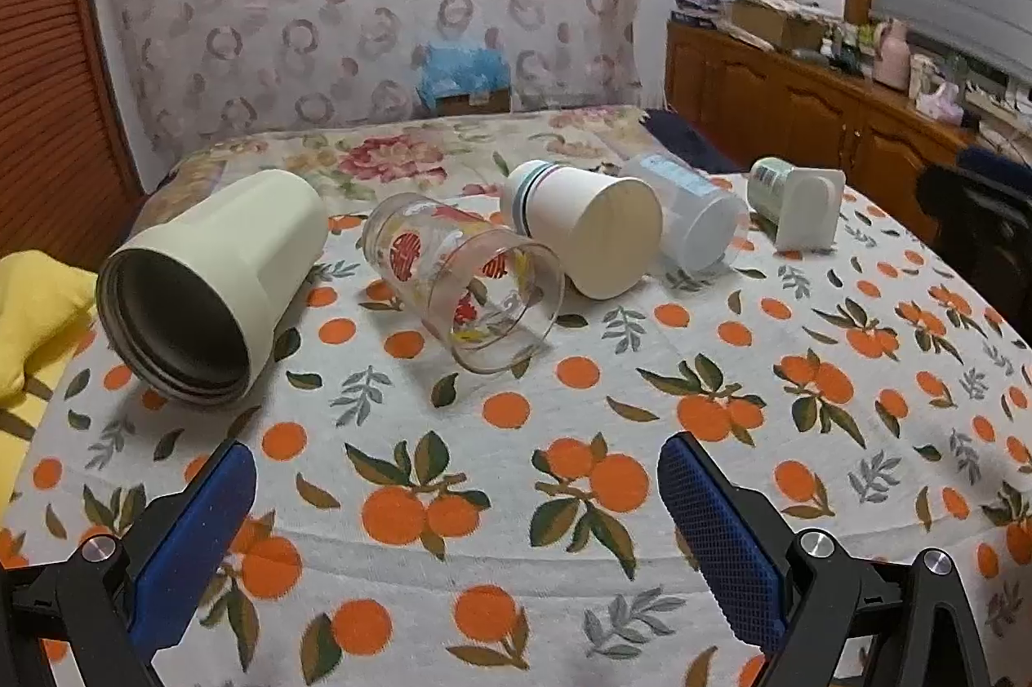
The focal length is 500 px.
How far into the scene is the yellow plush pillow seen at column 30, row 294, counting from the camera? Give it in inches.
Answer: 15.0
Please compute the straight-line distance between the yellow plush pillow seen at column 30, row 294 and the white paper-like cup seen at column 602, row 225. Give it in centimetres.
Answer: 53.5
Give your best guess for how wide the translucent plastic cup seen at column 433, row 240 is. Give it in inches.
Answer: 2.3
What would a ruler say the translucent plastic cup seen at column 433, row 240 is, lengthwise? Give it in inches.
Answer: 4.4
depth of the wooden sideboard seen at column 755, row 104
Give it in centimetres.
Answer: 151.3
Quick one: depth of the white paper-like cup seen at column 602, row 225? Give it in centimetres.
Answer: 25.0
